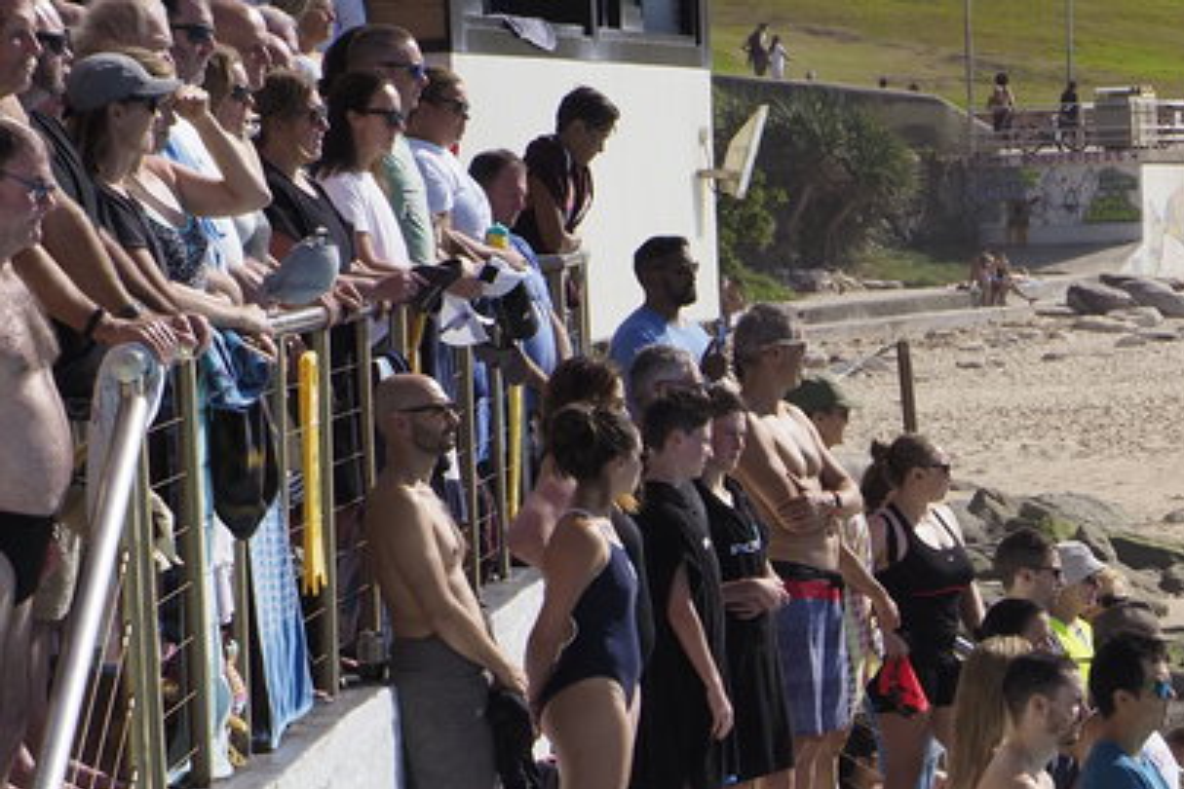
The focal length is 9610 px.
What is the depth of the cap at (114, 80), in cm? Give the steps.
Edges: (63, 96), (180, 81)
True size: about 27.6 cm
Apparent size = sqrt((180 - 63)^2 + (96 - 81)^2) = 118 px
Depth = focal length * true size / apparent size = 9610 * 27.6 / 118 = 2247.8 cm
